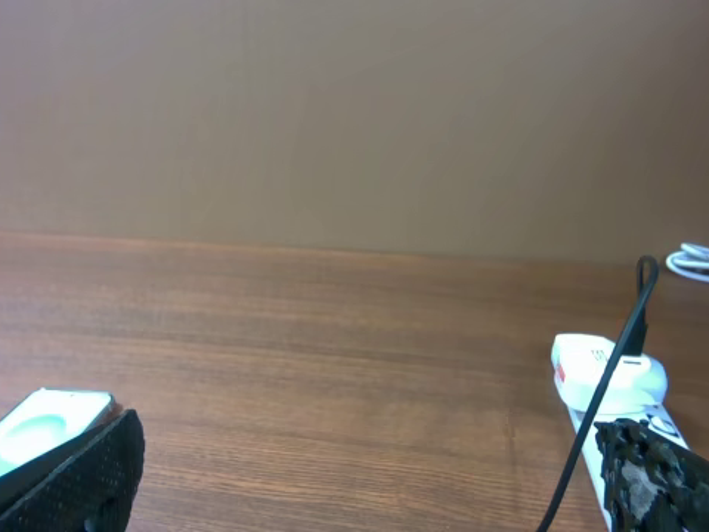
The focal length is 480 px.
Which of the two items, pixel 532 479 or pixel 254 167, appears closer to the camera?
pixel 532 479

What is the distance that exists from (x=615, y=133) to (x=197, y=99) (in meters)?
0.50

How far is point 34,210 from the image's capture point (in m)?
0.69

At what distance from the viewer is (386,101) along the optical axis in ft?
1.84

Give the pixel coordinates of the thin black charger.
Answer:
(598, 396)

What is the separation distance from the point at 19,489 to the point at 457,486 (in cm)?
28.7

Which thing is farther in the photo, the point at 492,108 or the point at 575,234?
the point at 575,234

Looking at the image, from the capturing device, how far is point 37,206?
0.69 meters

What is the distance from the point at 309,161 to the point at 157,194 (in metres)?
0.22

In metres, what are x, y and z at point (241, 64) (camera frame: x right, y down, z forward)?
(-0.132, -0.238, 0.568)

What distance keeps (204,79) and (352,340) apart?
36.7cm

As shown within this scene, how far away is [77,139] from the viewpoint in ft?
2.10

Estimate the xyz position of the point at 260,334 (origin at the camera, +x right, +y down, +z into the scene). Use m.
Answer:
(-0.090, 0.066, 0.468)

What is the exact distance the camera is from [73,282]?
56.8 centimetres

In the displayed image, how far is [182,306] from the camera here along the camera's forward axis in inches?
20.33

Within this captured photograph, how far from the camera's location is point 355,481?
0.31 meters

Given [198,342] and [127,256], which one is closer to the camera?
[198,342]

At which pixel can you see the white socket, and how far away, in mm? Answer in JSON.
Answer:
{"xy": [584, 364], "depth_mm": 332}

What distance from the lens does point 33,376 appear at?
412mm
